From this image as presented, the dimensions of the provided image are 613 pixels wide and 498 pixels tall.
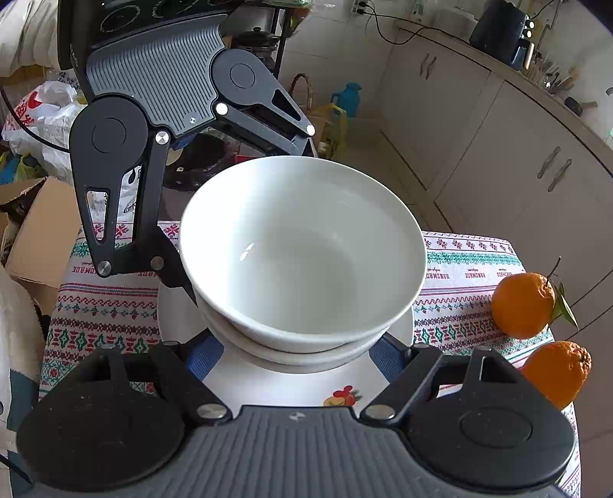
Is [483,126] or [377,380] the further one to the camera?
[483,126]

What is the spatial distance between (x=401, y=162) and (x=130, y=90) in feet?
5.073

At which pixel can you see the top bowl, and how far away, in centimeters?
(303, 253), 15.7 centimeters

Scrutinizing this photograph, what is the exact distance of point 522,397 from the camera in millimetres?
49

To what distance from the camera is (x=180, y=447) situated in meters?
0.043

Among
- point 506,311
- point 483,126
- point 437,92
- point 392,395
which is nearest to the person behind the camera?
point 392,395

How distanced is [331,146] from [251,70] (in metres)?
1.095

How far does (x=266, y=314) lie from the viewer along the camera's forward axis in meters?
0.134

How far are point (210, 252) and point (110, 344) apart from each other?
13.6 centimetres

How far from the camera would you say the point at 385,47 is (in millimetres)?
1276

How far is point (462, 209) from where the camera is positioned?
1.052m

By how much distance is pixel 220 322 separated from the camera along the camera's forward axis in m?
0.106

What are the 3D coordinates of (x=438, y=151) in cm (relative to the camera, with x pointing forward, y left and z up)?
(114.9, -66.2, 52.2)

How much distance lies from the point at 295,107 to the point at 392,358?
0.165m

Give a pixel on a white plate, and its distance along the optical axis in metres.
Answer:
(268, 383), 0.174 metres

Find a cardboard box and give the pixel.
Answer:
[38,238]

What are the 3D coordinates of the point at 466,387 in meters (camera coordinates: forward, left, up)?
(0.061, -0.045, -0.033)

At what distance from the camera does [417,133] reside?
1.272 m

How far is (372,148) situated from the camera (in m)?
1.601

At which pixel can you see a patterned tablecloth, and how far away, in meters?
(96, 318), 0.193 meters

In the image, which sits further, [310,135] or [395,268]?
[310,135]
